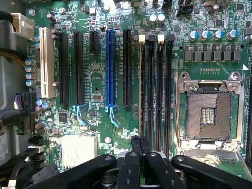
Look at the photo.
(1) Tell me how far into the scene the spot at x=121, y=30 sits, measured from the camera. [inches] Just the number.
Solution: 7.4
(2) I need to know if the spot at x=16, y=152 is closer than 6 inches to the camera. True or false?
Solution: False
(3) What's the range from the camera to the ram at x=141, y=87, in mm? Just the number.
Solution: 187
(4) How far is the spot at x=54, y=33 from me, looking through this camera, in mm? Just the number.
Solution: 190
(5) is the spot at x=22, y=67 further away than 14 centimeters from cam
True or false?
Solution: True
